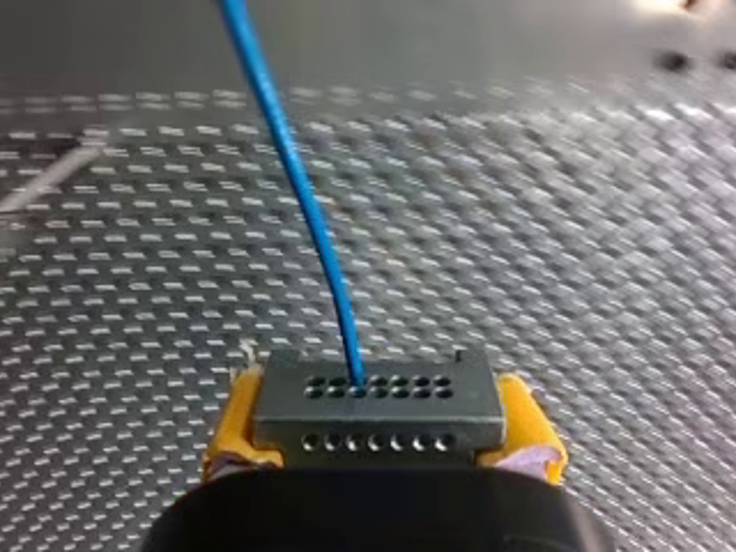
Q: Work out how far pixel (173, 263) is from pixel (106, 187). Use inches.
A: 2.2 in
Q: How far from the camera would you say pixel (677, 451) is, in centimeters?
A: Pixel (677, 451) sits about 46.1 cm away.
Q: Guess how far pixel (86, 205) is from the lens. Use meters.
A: It's 0.389 m away.
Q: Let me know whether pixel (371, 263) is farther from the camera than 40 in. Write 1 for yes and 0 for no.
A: 0
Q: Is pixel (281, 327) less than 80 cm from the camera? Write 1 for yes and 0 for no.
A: 1
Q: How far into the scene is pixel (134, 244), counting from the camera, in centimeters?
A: I'd estimate 39.9 cm.
